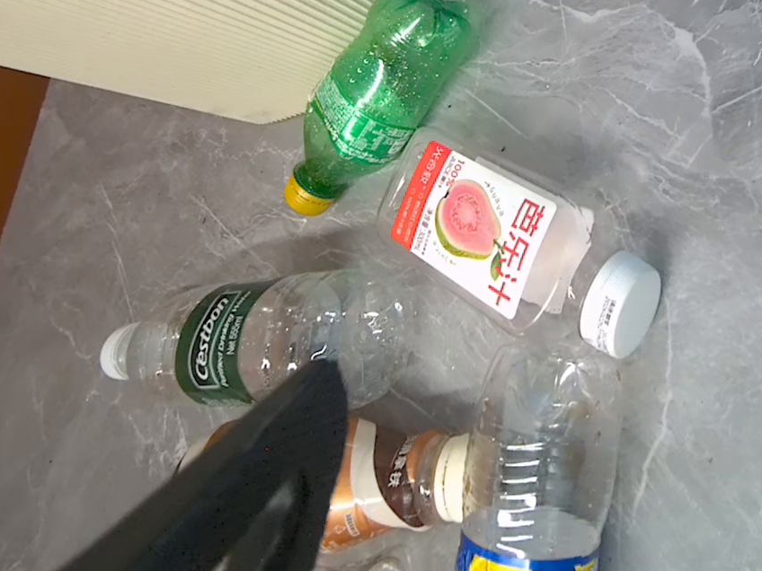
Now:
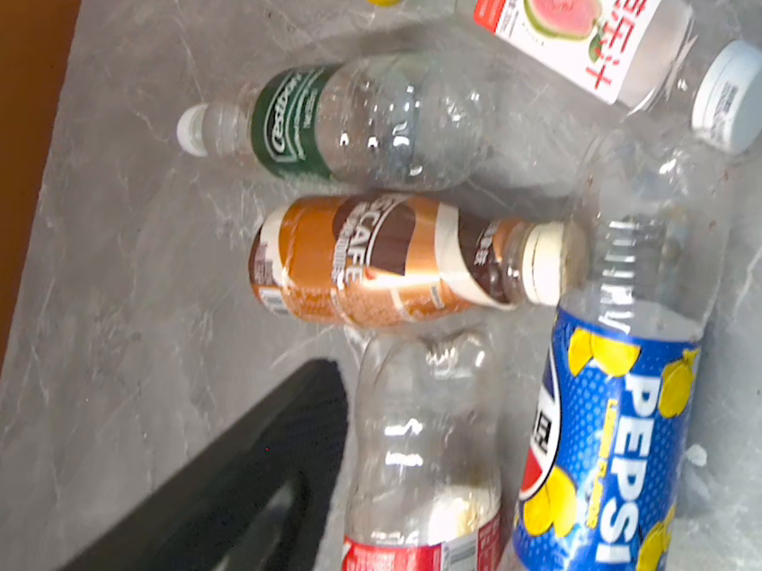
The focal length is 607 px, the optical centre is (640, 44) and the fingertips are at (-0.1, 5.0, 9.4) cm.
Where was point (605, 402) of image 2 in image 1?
out of view
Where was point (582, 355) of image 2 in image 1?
out of view
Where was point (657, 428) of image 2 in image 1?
out of view
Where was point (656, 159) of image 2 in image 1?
[552, 369]
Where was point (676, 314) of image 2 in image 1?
[575, 519]
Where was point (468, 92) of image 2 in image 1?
[390, 301]
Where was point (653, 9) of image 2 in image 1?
[544, 229]
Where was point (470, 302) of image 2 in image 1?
[385, 526]
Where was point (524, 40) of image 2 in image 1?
[435, 259]
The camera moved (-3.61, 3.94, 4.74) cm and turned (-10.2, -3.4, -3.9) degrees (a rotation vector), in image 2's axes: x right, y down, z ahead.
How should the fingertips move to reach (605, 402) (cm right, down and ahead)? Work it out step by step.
In image 1: out of view, so can't triangulate
Depth by eye ≈ 20.3 cm
Right of the camera ≈ -1.1 cm
Down from the camera ≈ 11.3 cm
Offset = (right, down, depth) - fingertips = (-1.1, 11.3, 20.3) - (-0.1, 5.0, 9.4) = (-1.0, 6.3, 10.9) cm
Between the fingers? no
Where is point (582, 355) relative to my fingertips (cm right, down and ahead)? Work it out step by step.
In image 1: out of view, so can't triangulate
Depth by eye ≈ 20.9 cm
Right of the camera ≈ -2.0 cm
Down from the camera ≈ 10.0 cm
Offset = (right, down, depth) - fingertips = (-2.0, 10.0, 20.9) - (-0.1, 5.0, 9.4) = (-1.9, 5.0, 11.5) cm
Between the fingers? no
